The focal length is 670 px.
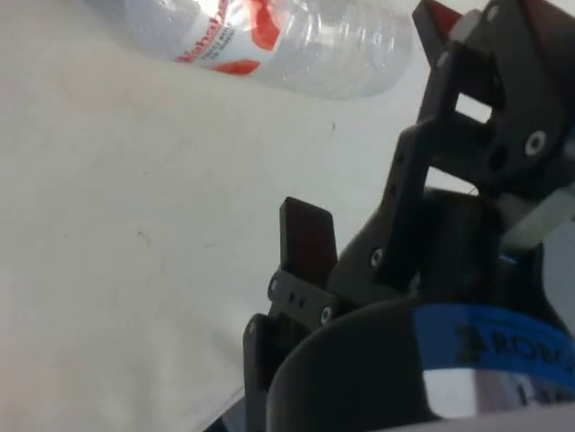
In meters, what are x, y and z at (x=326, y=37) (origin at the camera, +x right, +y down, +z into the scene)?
(0.019, -0.090, 0.339)

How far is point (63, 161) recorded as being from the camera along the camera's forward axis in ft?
1.29

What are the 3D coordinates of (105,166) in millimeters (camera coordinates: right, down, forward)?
(-112, -31, 414)

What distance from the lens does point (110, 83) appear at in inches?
14.62

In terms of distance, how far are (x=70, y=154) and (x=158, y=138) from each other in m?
0.06

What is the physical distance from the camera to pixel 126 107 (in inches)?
15.33

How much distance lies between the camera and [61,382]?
0.57 m

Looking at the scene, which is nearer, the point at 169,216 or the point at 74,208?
the point at 74,208

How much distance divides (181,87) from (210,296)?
0.24 meters

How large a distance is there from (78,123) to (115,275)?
15.4 cm

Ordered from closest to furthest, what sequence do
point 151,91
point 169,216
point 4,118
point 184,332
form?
point 4,118 → point 151,91 → point 169,216 → point 184,332

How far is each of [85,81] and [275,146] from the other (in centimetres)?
16.1

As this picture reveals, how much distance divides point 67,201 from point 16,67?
4.20 inches

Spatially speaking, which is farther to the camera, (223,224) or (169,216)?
(223,224)

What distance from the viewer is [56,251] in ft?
1.47

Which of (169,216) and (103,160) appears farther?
(169,216)

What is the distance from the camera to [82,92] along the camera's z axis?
1.200 feet

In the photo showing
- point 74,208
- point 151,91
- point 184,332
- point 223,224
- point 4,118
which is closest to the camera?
point 4,118

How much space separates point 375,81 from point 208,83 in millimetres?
101

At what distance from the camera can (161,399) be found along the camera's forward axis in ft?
2.27

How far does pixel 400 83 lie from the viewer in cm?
51.0

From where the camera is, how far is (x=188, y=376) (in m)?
0.69

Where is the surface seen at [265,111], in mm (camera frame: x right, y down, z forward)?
(-15, -71, 453)
